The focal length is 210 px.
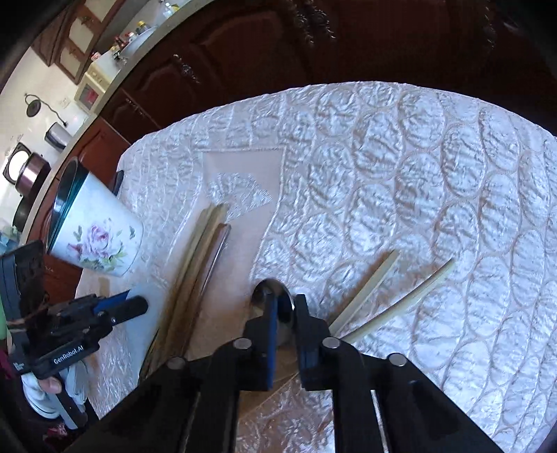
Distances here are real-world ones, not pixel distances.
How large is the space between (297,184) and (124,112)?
1122 millimetres

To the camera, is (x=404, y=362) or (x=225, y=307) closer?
(x=404, y=362)

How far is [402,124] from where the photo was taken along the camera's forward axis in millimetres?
97

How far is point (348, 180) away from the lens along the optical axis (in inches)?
4.79

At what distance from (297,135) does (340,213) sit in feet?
0.20

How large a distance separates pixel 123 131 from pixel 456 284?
1.40 metres

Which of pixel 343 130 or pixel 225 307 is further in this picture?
pixel 225 307

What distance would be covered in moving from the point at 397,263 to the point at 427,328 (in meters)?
0.04

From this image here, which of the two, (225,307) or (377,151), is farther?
(225,307)

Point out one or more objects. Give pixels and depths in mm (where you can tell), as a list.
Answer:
- shiny metal spoon (274,292): 114 mm
- quilted pale pink cloth (400,181): 105 mm
- kitchen counter (164,30)

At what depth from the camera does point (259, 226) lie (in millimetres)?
153

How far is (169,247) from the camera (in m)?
0.19

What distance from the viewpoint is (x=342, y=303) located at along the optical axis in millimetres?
113

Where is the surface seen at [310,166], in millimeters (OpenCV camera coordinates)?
(19, -54, 134)

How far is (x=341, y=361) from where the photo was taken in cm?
6.3

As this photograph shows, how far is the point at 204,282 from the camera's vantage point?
15.5 cm

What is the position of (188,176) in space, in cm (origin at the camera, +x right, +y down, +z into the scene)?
(-10.0, -7.7, 20.8)

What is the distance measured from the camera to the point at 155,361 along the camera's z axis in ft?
0.47
